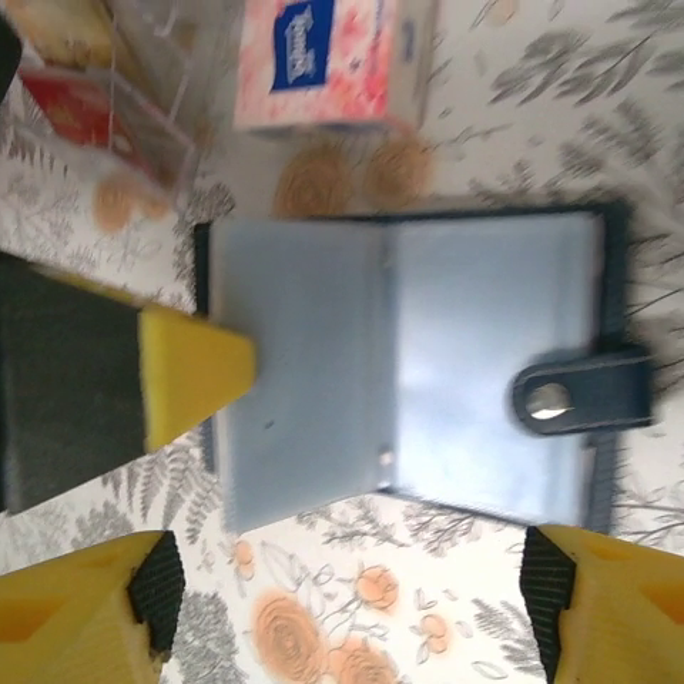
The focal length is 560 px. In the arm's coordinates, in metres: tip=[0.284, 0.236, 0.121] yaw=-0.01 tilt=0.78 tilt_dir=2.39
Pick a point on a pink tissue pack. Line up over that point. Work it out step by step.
Pink tissue pack: pixel (328, 56)
Where the gripper would land: (539, 465)
Error right in the picture: about -0.059 m
Error up in the picture: about 0.142 m
Picture right, in the arm's axes = (cos(yaw), sin(yaw)) = (cos(-0.01), sin(-0.01)) = (1.000, -0.010)
Picture up, in the arm's axes = (-sin(yaw), cos(yaw)) = (0.010, 1.000)
Move = error right * picture right + error up * picture up = -0.059 * (1.000, -0.010) + 0.142 * (0.010, 1.000) = (-0.058, 0.143) m
Goal = tip + move = (0.284, 0.236) + (-0.058, 0.143) = (0.226, 0.379) m
Length of the move = sqrt((-0.058)^2 + 0.143^2) = 0.154 m
Already lined up (within 0.02 m)? 0.154 >= 0.02, so no
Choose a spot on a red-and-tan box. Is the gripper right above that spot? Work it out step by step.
Red-and-tan box: pixel (86, 84)
Where the gripper would land: (539, 465)
Error right in the picture: about -0.177 m
Error up in the picture: about 0.160 m
Picture right, in the arm's axes = (cos(yaw), sin(yaw)) = (cos(-0.01), sin(-0.01)) = (1.000, -0.010)
Picture up, in the arm's axes = (-sin(yaw), cos(yaw)) = (0.010, 1.000)
Move = error right * picture right + error up * picture up = -0.177 * (1.000, -0.010) + 0.160 * (0.010, 1.000) = (-0.175, 0.162) m
Goal = tip + move = (0.284, 0.236) + (-0.175, 0.162) = (0.109, 0.398) m
Length of the move = sqrt((-0.175)^2 + 0.162^2) = 0.238 m
Lined up (within 0.02 m)? 0.238 >= 0.02, so no
